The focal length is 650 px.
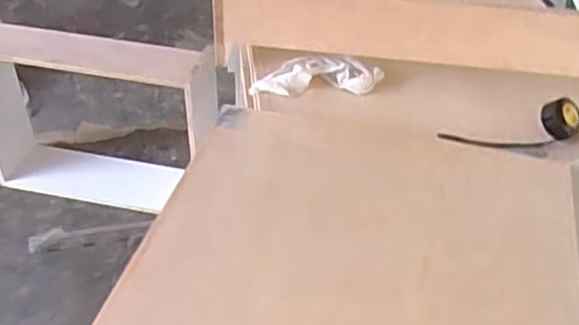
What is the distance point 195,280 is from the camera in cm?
70.8

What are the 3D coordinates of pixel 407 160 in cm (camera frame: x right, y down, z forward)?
(16.2, -0.2, 88.9)

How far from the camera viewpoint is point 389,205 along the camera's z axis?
0.81 m

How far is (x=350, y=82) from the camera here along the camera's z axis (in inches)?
40.26

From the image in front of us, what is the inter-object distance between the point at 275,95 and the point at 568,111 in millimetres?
429

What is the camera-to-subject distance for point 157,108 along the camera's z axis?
2329mm

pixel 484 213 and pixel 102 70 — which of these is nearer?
pixel 484 213

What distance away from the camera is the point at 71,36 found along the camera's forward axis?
178.2 cm

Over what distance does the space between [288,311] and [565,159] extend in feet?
1.55

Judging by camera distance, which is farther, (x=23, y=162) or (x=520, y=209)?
(x=23, y=162)

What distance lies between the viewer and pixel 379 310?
0.68m

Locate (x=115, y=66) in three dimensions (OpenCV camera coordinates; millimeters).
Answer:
(-446, -245, 1667)

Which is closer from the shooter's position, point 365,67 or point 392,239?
point 392,239

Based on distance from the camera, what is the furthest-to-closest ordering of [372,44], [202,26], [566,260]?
[202,26] → [372,44] → [566,260]

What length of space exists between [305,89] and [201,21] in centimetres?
174.7

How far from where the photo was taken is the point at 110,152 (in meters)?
2.14

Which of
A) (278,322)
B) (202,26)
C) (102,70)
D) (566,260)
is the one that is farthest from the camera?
(202,26)

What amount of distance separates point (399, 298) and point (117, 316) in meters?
0.30

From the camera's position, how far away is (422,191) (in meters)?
0.84

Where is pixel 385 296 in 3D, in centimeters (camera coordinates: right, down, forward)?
(10.2, 14.2, 68.9)

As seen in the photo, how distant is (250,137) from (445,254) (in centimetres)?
32.1

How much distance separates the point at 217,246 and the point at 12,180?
1491mm

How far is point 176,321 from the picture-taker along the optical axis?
671 millimetres
